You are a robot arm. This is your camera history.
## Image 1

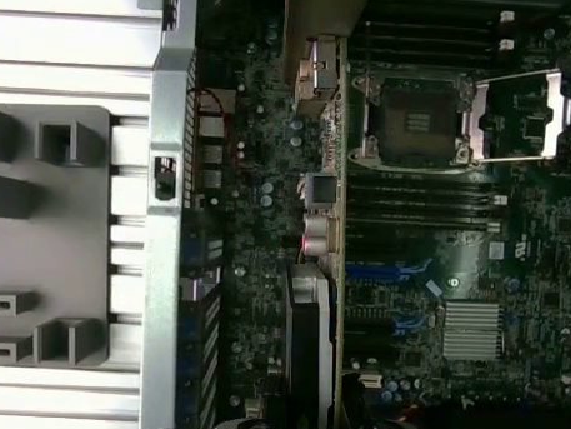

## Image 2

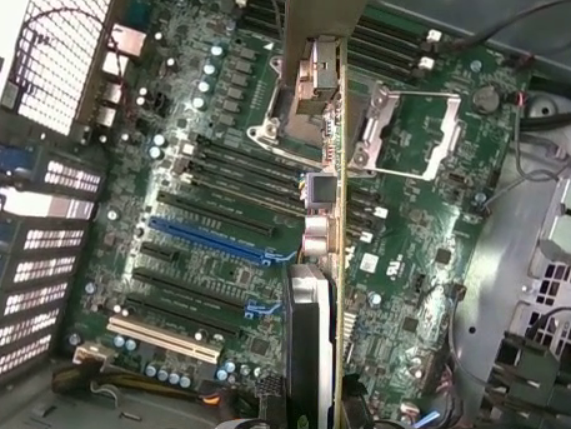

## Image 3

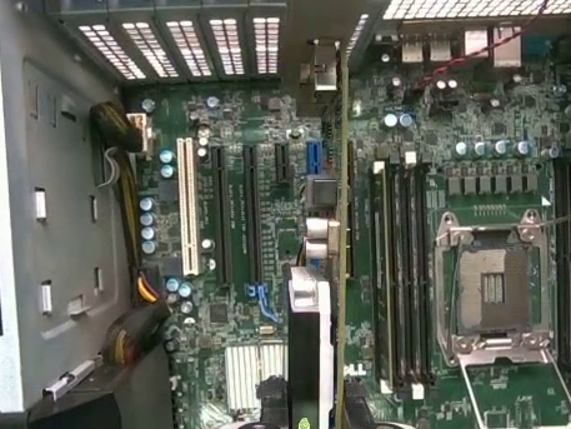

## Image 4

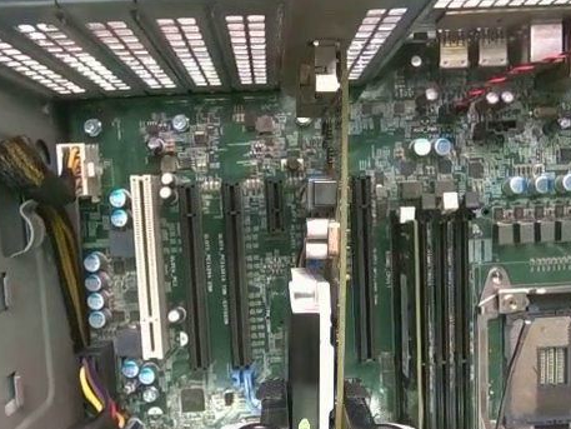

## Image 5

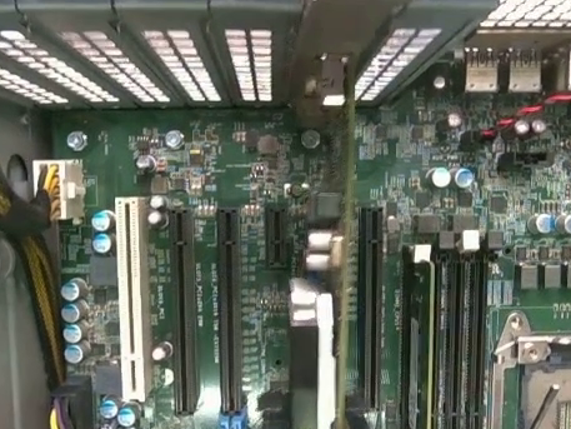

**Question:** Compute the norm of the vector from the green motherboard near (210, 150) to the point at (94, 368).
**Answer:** Around 109 millimetres

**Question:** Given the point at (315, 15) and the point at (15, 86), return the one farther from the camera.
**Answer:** The point at (15, 86)

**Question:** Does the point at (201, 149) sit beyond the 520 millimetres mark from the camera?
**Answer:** No

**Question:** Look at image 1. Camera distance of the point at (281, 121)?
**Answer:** Around 380 millimetres

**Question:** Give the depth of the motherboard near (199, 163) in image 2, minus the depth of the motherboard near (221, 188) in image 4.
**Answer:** 134 millimetres

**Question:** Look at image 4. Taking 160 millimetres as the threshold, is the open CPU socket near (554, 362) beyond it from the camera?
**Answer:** Yes

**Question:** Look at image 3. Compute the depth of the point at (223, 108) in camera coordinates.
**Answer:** Around 325 millimetres

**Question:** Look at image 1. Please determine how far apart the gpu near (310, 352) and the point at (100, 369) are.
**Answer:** Around 313 millimetres

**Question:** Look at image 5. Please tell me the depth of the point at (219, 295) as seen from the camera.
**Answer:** Around 213 millimetres

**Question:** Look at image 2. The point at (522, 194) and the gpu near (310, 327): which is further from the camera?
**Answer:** The point at (522, 194)

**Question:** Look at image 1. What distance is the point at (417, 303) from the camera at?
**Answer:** Around 378 millimetres

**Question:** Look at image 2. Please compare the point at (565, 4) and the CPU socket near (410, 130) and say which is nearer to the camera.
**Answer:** The point at (565, 4)

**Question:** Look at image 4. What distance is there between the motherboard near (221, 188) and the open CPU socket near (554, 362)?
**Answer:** Around 189 millimetres

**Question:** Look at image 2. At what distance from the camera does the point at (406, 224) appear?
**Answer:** Around 380 millimetres

